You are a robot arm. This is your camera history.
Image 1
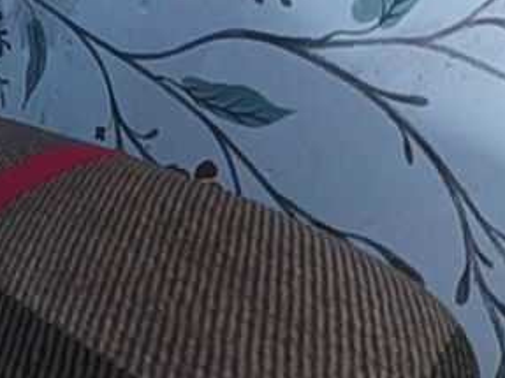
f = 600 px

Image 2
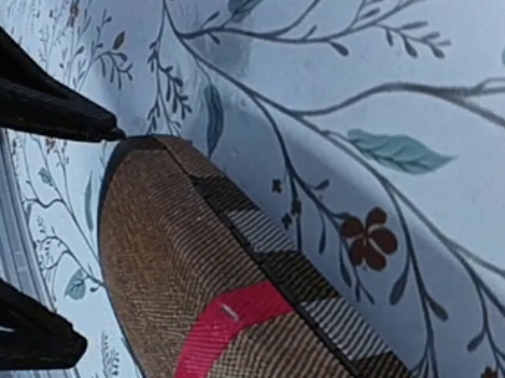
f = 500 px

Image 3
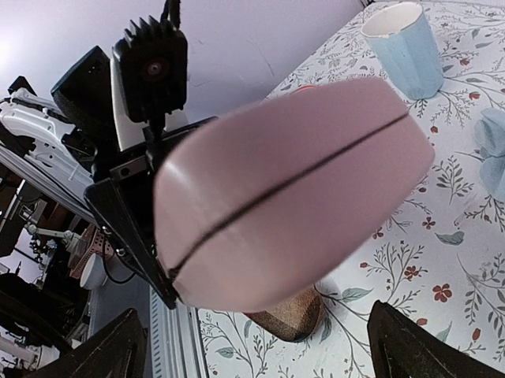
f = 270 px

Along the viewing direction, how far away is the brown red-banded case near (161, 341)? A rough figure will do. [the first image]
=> 6 centimetres
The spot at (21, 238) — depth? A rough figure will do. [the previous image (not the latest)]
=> 33 centimetres
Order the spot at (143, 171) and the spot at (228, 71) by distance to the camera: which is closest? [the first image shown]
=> The spot at (143, 171)
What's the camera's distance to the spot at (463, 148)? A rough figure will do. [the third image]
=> 22 centimetres
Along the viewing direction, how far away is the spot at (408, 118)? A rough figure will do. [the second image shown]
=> 11 centimetres
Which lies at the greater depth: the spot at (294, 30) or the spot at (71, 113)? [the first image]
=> The spot at (71, 113)
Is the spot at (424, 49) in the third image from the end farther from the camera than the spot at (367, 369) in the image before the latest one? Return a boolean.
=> True
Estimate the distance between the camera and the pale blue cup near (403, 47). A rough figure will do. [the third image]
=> 23 centimetres
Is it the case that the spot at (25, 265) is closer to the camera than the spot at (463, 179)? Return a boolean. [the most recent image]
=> False
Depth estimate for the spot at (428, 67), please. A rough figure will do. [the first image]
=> 11 centimetres
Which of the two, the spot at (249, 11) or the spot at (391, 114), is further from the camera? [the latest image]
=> The spot at (249, 11)
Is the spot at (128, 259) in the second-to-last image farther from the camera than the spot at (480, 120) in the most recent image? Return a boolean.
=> False
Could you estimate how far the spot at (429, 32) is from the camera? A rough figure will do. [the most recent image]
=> 22 centimetres
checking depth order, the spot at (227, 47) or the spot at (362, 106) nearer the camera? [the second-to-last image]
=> The spot at (362, 106)
